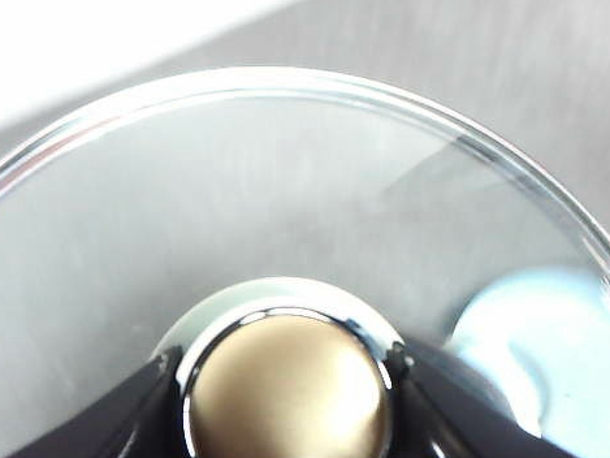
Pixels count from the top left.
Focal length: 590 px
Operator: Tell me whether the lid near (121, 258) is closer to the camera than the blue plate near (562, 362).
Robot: No.
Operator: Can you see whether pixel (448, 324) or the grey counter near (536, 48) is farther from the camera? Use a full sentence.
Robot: In terms of distance to the camera, between pixel (448, 324) and the grey counter near (536, 48) the larger belongs to the grey counter near (536, 48).
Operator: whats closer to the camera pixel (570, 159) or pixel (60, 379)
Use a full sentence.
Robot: Of pixel (60, 379) and pixel (570, 159), the one nearer the lens is pixel (60, 379).
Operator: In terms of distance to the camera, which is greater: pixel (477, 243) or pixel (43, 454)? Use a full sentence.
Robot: In this photo, of pixel (477, 243) and pixel (43, 454), the more distant one is pixel (477, 243).
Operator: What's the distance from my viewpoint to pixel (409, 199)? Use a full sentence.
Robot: Relative to the camera, pixel (409, 199) sits at a depth of 22.7 inches.
